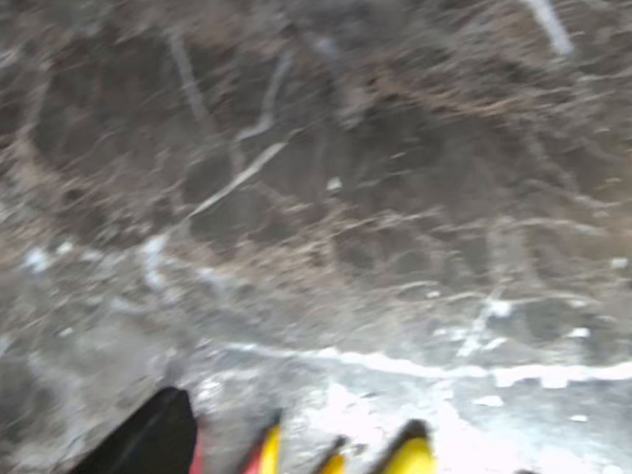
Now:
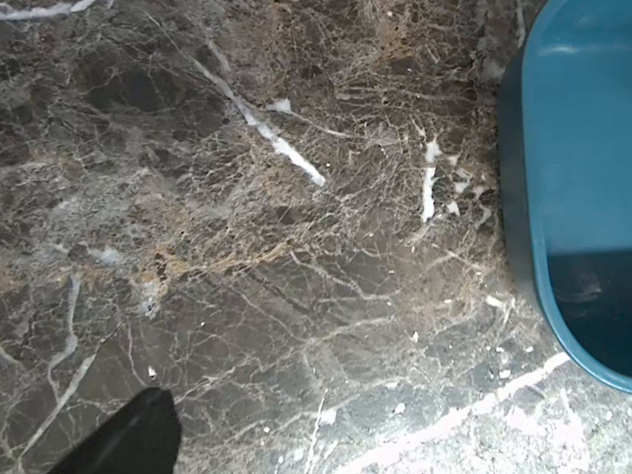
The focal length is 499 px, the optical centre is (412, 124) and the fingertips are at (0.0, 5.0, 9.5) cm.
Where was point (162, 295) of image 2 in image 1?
[366, 108]
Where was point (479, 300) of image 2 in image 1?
out of view
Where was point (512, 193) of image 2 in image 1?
out of view
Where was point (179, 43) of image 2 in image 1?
out of view
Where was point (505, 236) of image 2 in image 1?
out of view
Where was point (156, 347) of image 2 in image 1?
[346, 160]
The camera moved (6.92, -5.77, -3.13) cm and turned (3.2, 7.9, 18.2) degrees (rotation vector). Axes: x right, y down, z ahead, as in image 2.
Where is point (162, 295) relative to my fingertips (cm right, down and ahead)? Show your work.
In image 1: (366, 108)
Lens distortion: small
Without the rotation = (366, 108) rotated by (-3.2, -7.9, -18.2) degrees = (298, 162)
Parallax in x = 298 − 162 = 136 px
Pixels from centre = 298 − 412 = -114 px
Depth = (focal length × move right − pixels from centre × move ahead) / parallax = (499 × 6.92 − (-114) × (-3.13)) / 136 = (3453.08 − 356.82) / 136 = 3096.26 / 136 = 22.8 cm
Right of the camera ≈ -11.5 cm
Down from the camera ≈ 7.3 cm
Offset = (right, down, depth) − fingertips = (-11.5, 7.3, 22.8) − (0.0, 5.0, 9.5) = (-11.5, 2.3, 13.3) cm
Would the fingertips close on that exact spot? no
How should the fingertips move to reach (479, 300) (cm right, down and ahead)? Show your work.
In image 1: out of view, so can't triangulate
Depth ≈ 25.2 cm
Right of the camera ≈ 3.4 cm
Down from the camera ≈ 8.4 cm
Offset = (right, down, depth) − fingertips = (3.4, 8.4, 25.2) − (0.0, 5.0, 9.5) = (3.4, 3.4, 15.7) cm
Would the fingertips close on that exact spot? no
